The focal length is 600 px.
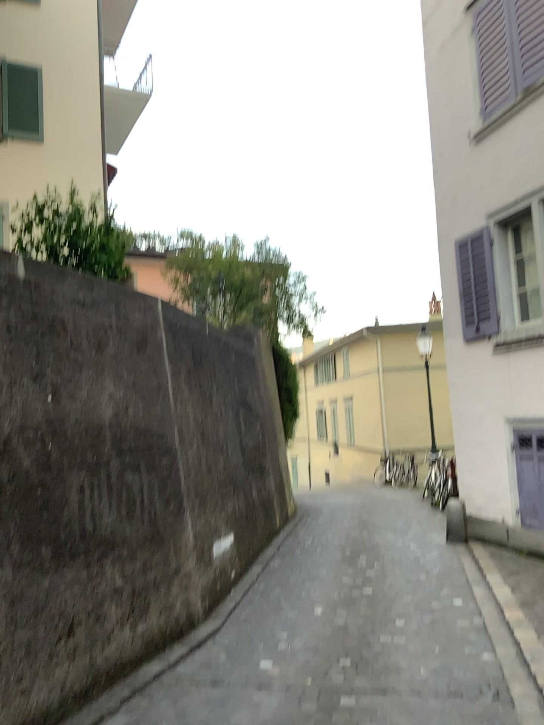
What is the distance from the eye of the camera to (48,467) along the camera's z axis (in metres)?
3.55

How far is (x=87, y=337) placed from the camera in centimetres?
417

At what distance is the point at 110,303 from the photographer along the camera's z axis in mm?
4445

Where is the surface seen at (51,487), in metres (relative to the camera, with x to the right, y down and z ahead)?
(-1.30, 0.74, 3.54)

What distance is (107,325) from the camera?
173 inches

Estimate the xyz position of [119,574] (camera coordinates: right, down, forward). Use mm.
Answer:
(-1030, 1435, 4035)

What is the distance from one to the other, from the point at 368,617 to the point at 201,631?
1.33 metres

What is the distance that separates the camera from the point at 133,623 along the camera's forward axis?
4.07 m

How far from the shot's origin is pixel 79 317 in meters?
4.11

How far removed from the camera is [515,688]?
142 inches

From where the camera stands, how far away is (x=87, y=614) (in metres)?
3.65

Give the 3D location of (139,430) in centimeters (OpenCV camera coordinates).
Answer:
(-102, 53, 460)

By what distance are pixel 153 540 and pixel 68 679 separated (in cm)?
128

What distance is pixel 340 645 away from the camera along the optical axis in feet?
14.1
